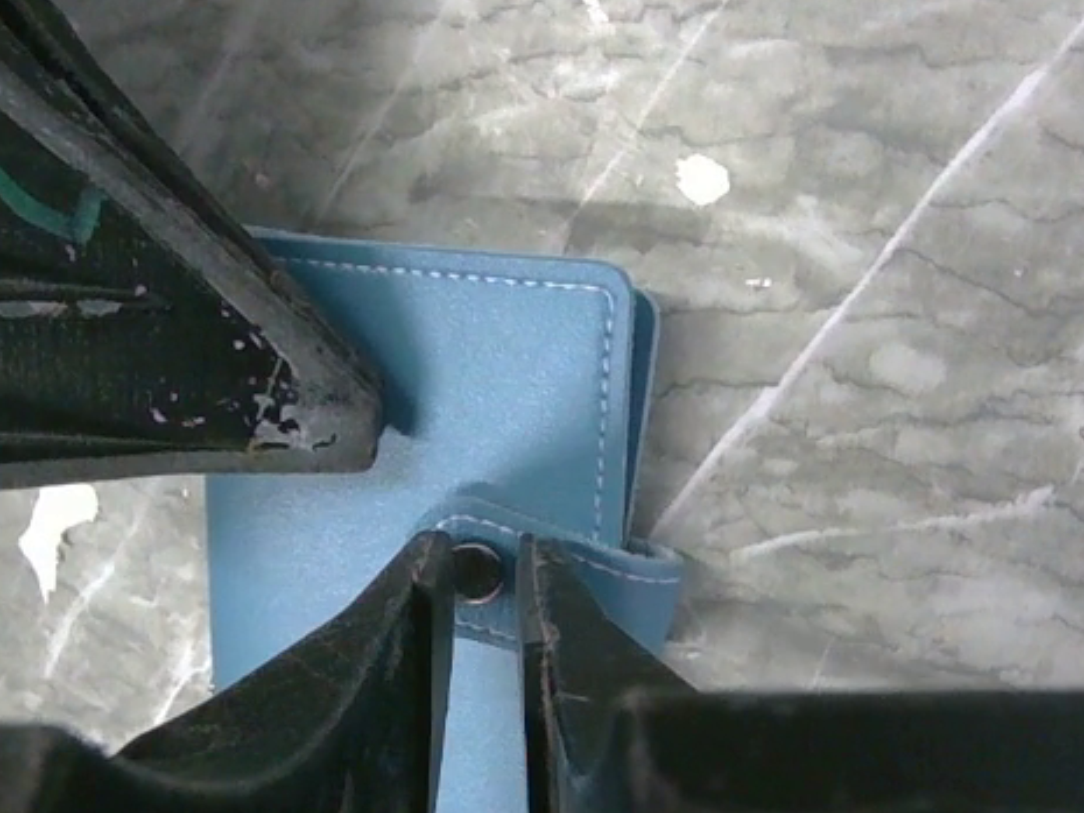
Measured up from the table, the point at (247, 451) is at 3.6 cm.
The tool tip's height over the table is 2.4 cm.
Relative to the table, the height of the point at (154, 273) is 4.3 cm.
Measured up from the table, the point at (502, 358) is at 1.7 cm.
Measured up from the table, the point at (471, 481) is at 1.7 cm.
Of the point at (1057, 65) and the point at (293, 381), the point at (293, 381) is higher.
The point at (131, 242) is 4.5 cm above the table.
